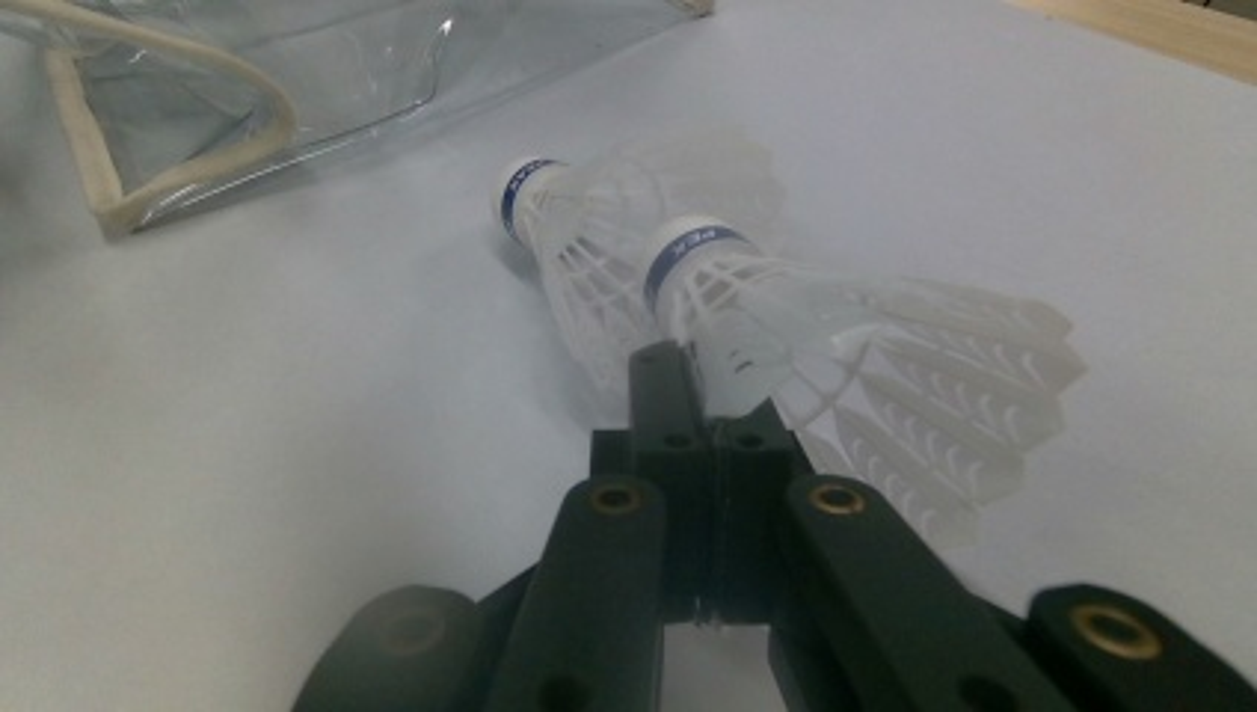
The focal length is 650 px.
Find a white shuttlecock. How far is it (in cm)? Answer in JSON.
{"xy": [582, 215], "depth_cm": 16.1}
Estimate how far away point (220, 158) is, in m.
0.216
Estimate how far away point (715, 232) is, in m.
0.133
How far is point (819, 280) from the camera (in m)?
0.123
